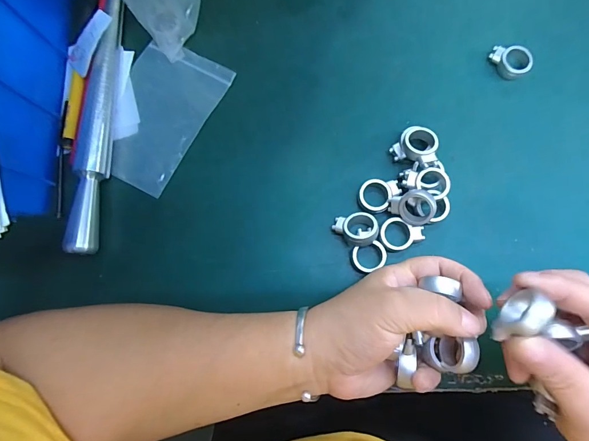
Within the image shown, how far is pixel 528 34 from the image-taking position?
288 mm

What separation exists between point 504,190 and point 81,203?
326 mm

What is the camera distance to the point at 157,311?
224mm

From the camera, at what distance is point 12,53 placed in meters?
0.244

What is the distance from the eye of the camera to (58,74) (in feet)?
0.938

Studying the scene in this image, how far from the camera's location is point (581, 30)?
289mm

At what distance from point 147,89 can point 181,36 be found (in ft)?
0.171

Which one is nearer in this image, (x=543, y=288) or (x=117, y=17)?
(x=543, y=288)

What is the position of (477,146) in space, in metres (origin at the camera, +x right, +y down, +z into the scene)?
(0.152, -0.061, 0.272)

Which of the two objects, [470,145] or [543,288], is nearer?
[543,288]

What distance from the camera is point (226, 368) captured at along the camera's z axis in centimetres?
19.8

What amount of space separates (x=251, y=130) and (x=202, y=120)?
0.134 feet

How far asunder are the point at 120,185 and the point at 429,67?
0.908ft

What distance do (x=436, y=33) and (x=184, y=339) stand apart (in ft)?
1.035

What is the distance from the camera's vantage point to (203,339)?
205 millimetres

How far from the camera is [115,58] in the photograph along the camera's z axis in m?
0.289

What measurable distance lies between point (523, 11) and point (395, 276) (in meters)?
0.272

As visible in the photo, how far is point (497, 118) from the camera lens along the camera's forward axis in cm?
27.6

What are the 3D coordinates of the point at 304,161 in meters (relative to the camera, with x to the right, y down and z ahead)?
(0.009, -0.048, 0.277)

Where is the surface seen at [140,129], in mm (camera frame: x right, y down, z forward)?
(-125, -74, 286)
